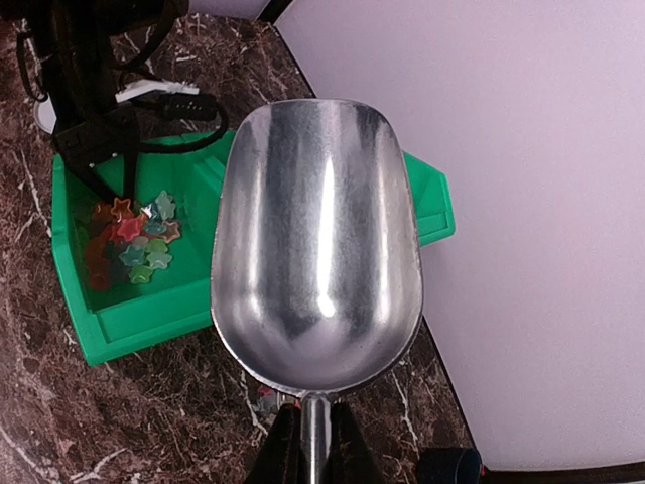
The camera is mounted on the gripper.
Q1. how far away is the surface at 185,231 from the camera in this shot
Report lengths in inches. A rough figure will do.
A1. About 12 inches.

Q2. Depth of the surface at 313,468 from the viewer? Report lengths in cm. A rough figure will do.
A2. It's roughly 7 centimetres from the lens.

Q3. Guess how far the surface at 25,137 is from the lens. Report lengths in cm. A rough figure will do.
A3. Roughly 30 centimetres.

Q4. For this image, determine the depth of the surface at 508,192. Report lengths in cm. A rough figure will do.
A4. 48 centimetres or so.

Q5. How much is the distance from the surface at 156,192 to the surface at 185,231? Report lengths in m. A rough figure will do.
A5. It's about 0.05 metres.

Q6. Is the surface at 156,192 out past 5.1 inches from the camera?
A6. yes

